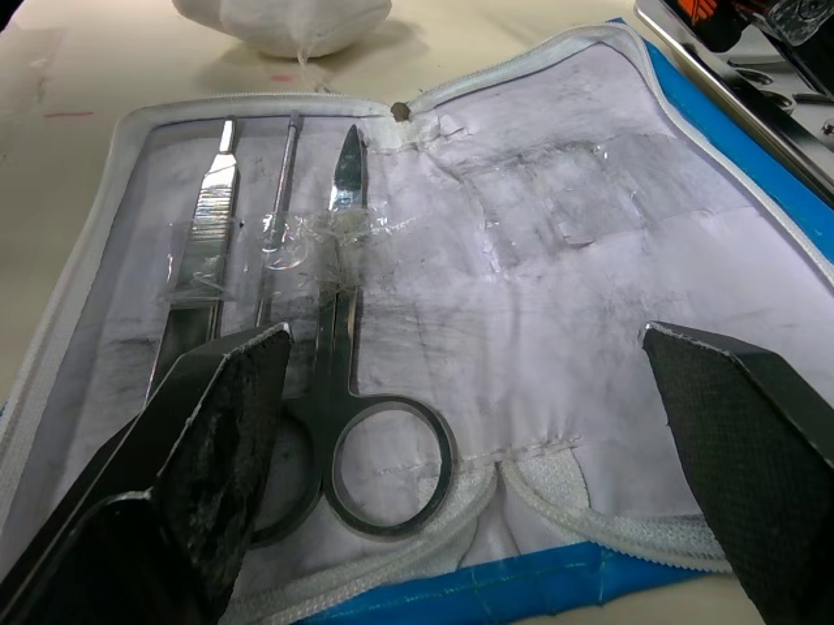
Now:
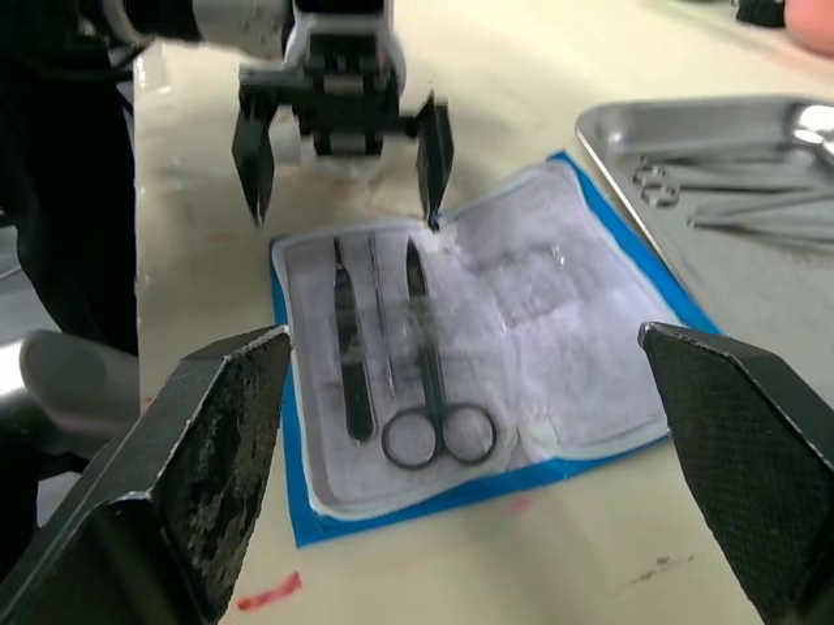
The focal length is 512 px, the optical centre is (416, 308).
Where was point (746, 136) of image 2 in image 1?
out of view
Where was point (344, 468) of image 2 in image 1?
hidden
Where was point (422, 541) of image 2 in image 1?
out of view
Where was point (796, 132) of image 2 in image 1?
out of view
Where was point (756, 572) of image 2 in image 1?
on the gripper
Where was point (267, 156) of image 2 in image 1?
out of view
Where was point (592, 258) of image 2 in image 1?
[666, 164]
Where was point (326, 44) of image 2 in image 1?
out of view
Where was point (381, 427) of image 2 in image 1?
hidden
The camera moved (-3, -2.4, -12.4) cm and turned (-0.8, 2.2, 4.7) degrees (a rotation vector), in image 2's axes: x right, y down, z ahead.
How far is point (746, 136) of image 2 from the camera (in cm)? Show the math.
Match in image 1: out of view, so can't triangulate
Estimated depth ≈ 38.9 cm
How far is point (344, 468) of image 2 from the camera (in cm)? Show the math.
Match in image 1: hidden, so can't triangulate
Estimated depth ≈ 21.8 cm
